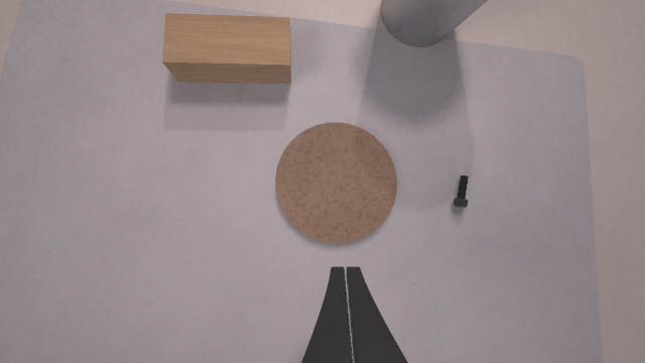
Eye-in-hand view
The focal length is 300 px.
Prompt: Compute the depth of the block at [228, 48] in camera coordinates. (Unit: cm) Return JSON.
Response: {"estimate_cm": 20.4}

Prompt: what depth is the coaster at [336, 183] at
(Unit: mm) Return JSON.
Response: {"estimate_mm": 219}

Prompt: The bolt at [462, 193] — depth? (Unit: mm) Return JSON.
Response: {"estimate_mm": 223}

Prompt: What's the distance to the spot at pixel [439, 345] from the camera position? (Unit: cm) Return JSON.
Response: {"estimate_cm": 21.1}

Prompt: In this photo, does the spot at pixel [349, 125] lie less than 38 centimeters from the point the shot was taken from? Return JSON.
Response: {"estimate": true}

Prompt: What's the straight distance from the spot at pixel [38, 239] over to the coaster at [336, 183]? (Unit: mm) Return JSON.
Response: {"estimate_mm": 202}

